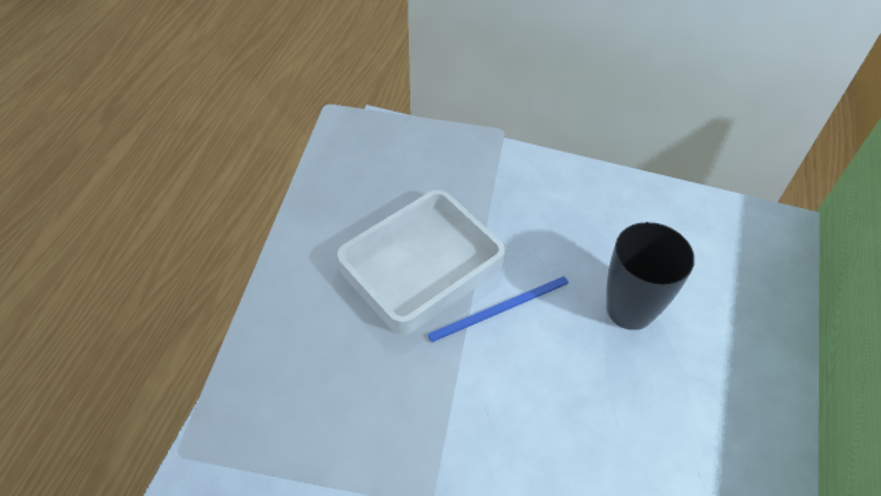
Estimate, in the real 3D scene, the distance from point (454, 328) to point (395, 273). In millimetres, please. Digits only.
117
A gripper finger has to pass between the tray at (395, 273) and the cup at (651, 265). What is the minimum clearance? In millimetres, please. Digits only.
139
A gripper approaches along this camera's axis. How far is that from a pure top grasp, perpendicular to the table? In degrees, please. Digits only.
37
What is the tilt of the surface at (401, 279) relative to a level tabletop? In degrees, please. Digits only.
0
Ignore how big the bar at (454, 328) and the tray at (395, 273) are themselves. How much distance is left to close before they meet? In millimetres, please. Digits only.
17
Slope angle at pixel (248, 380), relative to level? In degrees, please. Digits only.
0
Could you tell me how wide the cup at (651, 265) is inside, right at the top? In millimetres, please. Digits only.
89
